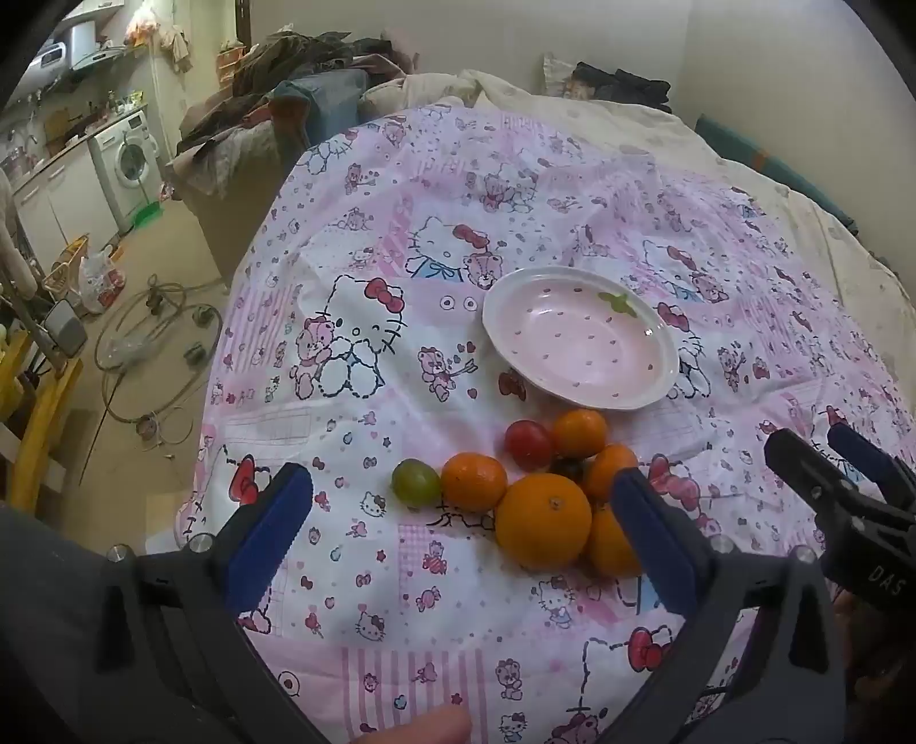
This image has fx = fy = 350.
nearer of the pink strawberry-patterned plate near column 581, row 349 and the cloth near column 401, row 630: The cloth.
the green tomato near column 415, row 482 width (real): 4 centimeters.
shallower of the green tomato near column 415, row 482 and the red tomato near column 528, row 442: The green tomato.
